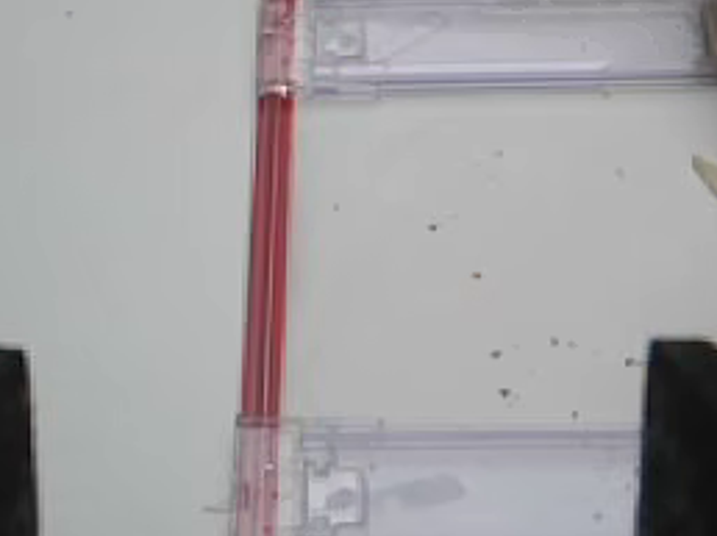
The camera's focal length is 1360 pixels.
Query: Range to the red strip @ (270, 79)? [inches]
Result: 15.6 in
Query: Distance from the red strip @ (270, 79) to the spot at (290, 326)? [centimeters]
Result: 8.0 cm
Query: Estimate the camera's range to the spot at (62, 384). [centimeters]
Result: 35.5 cm
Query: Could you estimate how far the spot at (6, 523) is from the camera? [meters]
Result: 0.113 m
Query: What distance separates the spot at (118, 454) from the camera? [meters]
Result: 0.346 m
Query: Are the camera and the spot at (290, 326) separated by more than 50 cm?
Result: no
